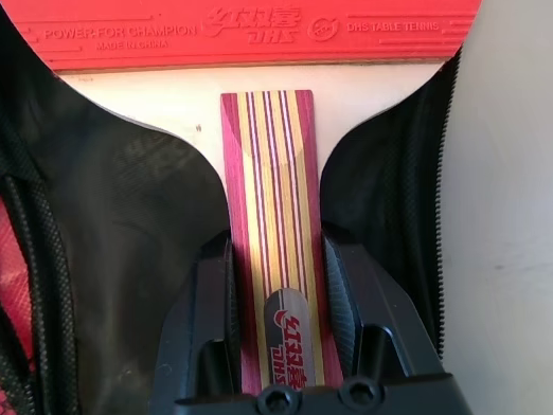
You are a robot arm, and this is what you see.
### Find the real distance, not the image one, between the spot at pixel (89, 211) and the spot at pixel (271, 300).
(1) 3.3 cm
(2) 7.1 cm
(3) 1.6 cm
(2)

### Distance of the spot at pixel (9, 382) from the lens?
(1) 19.1 cm
(2) 12.9 cm
(3) 8.7 cm
(4) 28.3 cm
(2)

### What's the spatial distance between the spot at pixel (202, 138) and the spot at pixel (25, 276)?
(1) 15.7 cm
(2) 7.7 cm
(2)

### Please report the distance between the lens and the spot at pixel (25, 276).
(1) 13.4 cm
(2) 5.7 cm
(3) 8.7 cm
(4) 20.6 cm
(1)

### depth check: the spot at pixel (89, 211) vs the spot at pixel (352, 264), which is farther
(1) the spot at pixel (89, 211)
(2) the spot at pixel (352, 264)
(1)

### What's the z-distance of the spot at pixel (173, 386) from the camera?
(1) 3.1 cm
(2) 4.5 cm
(3) 6.7 cm
(3)

